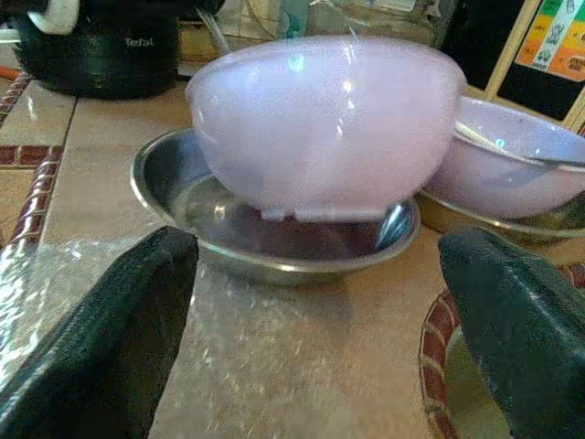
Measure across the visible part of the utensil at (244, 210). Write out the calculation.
Physical size ≈ 13.1 cm
Opposite edges: (132, 175), (391, 258)
Size in the image = √((391 − 132)² + (258 − 175)²) = 272 px
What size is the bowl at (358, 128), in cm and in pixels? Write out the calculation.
Physical size ≈ 11.9 cm
Opposite edges: (195, 128), (452, 128)
Size in the image = 452 − 195 = 257 px
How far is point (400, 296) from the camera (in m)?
0.198
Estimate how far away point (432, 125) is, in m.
0.156
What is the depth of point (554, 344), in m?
0.060
